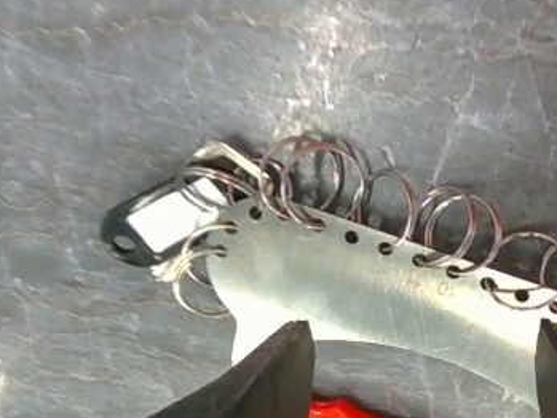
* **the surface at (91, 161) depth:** 23 cm
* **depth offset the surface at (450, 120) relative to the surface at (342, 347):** -3 cm
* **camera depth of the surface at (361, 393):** 22 cm
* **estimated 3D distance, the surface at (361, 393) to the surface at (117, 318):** 8 cm
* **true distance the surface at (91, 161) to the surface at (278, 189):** 6 cm
